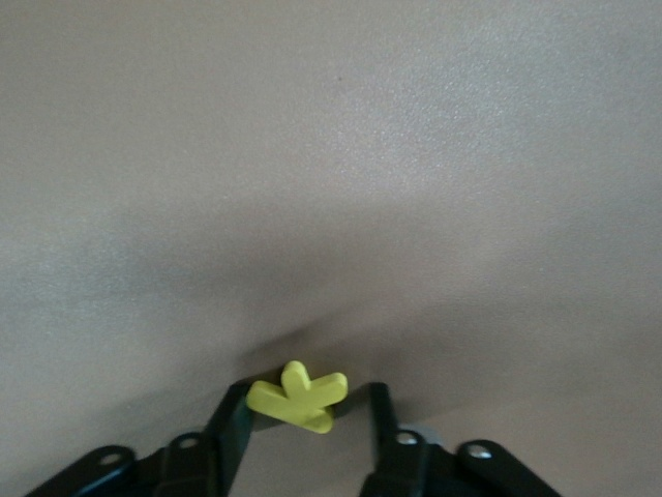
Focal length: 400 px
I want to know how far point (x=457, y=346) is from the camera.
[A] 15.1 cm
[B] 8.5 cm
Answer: [A]
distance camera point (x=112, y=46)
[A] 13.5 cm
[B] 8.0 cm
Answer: [A]
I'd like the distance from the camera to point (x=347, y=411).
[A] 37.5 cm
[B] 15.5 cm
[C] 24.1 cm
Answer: [B]
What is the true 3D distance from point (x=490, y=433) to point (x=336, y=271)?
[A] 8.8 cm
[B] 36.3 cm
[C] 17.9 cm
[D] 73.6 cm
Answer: [A]
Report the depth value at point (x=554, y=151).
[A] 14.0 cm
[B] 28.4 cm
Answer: [A]
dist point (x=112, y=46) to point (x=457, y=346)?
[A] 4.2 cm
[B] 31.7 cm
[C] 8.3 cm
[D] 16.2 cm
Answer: [D]
